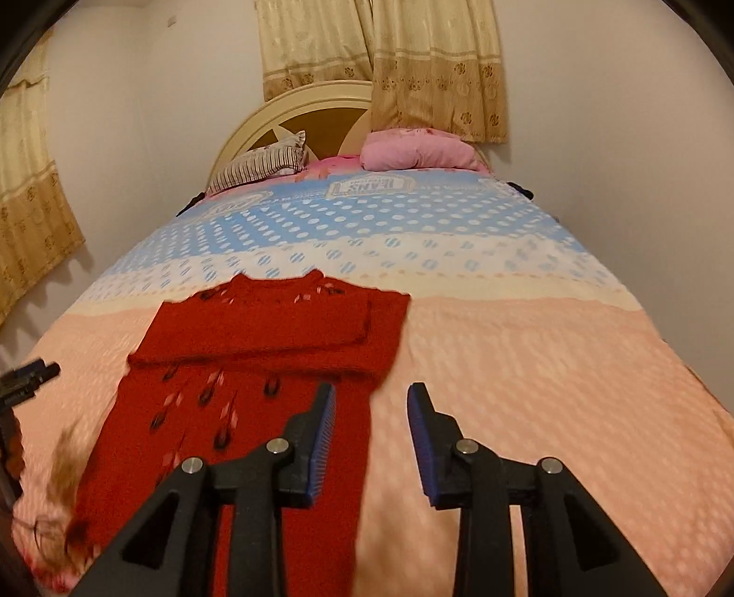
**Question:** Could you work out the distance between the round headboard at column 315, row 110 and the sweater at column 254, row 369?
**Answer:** about 1680 mm

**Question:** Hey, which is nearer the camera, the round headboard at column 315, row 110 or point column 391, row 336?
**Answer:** point column 391, row 336

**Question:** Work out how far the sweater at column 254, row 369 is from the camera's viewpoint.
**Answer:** about 303 mm

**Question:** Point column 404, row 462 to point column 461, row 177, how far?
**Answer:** about 1078 mm

